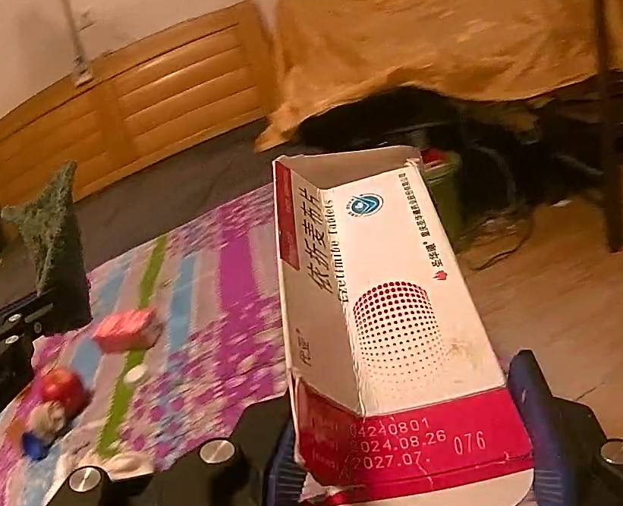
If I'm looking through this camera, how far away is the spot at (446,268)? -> Depth: 13.3 centimeters.
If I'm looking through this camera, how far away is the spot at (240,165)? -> Depth: 147.0 centimeters.
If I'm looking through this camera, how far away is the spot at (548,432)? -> Depth: 7.5 centimeters.
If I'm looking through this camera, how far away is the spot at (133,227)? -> Depth: 131.6 centimeters.
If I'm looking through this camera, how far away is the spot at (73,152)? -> Depth: 190.0 centimeters.
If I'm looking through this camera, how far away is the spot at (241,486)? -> Depth: 7.7 centimeters.
